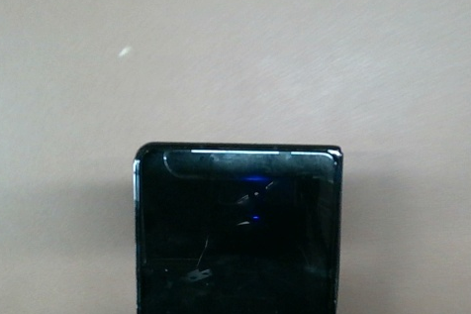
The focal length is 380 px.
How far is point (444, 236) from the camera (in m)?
0.159
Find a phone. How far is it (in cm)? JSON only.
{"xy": [238, 222], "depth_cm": 12.9}
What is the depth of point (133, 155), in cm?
15.9
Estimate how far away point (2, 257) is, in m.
0.168
